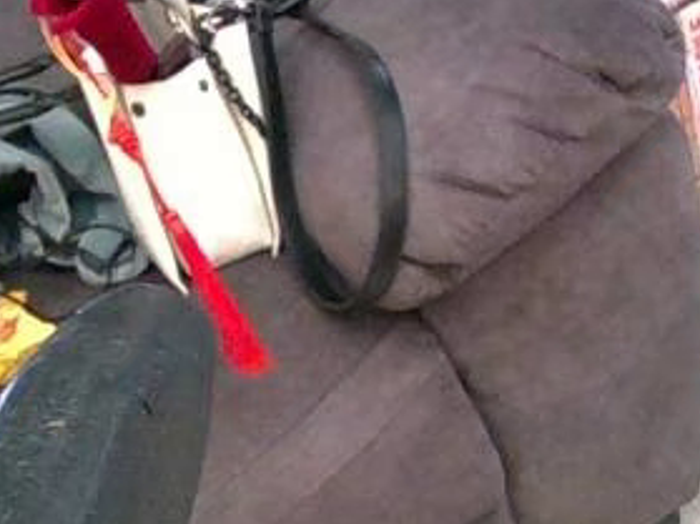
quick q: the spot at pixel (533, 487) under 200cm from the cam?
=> Yes
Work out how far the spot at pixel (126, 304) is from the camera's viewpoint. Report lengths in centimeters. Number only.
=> 9.5
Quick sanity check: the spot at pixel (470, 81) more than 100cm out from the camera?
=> No
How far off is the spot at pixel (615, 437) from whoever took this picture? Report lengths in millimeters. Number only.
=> 845
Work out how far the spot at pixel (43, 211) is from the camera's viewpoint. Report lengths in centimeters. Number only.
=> 87.1
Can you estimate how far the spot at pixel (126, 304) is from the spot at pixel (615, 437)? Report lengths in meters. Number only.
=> 0.802
